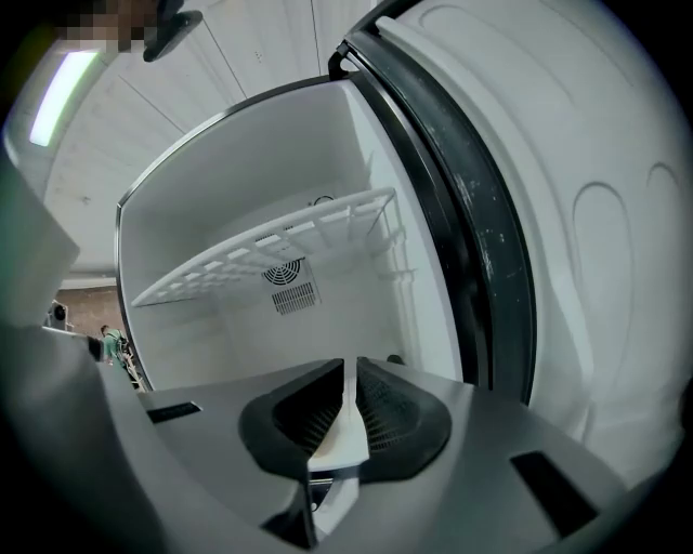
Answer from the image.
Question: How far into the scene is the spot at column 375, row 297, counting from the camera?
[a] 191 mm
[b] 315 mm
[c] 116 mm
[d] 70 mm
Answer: [b] 315 mm

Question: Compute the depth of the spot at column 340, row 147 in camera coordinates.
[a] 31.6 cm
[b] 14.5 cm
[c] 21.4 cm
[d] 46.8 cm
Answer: [c] 21.4 cm

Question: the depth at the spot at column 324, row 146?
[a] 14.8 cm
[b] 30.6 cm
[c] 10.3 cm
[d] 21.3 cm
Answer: [d] 21.3 cm

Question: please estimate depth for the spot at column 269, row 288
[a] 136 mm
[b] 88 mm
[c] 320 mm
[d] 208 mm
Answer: [c] 320 mm

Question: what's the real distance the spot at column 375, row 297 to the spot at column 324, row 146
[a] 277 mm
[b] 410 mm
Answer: [a] 277 mm

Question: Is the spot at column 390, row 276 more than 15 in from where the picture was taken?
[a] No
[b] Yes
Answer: [a] No

